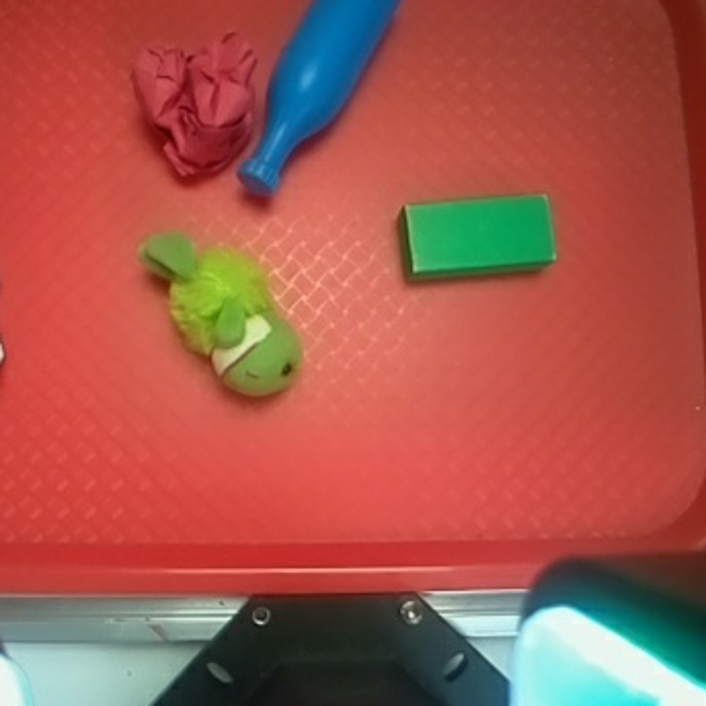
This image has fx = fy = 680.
Prompt: In the picture, is the block @ (475, 234) further left or further right than the tray @ (680, 432)?
Response: Left.

Prompt: The bottle is fixed in place; which horizontal direction should the block @ (475, 234) be shifted to reach it?
Response: Left.

Prompt: If you use the tray @ (680, 432) as a reference, is the red cloth @ (193, 103) on the left or the right in the photo?
Response: Left.

Prompt: If someone slid the tray @ (680, 432) over to the block @ (475, 234), would it travel up or down in the frame?
Response: Up.

Prompt: Answer down or up: on screen, which way is the bottle from the tray @ (680, 432)?
Response: Up.

Prompt: To drag the block @ (475, 234) across to the red cloth @ (193, 103), does it go up or down in the image?
Response: Up.

Prompt: Quick one: the block @ (475, 234) wider than 6 cm? Yes or no?
Response: No.

